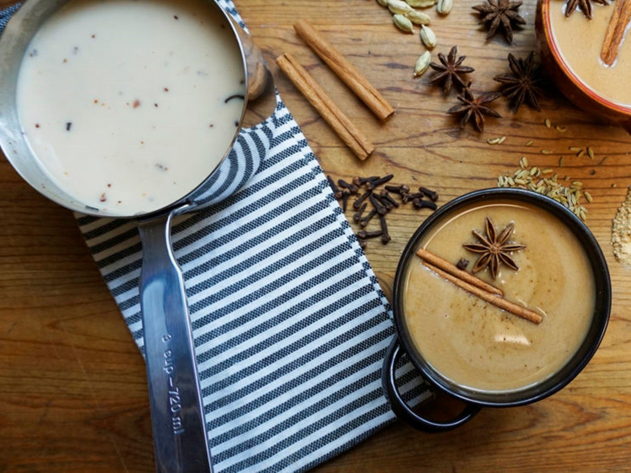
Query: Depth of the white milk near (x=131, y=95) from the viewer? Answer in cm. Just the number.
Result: 37.8
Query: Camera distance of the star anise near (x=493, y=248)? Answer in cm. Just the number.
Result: 40.0
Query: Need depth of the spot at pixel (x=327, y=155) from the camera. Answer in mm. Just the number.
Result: 454
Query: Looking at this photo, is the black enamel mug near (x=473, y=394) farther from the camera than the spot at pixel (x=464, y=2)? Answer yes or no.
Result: No.
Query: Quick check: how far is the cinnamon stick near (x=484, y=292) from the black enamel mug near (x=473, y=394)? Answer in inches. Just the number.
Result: 2.0
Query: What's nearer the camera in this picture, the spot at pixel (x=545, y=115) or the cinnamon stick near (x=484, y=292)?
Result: cinnamon stick near (x=484, y=292)
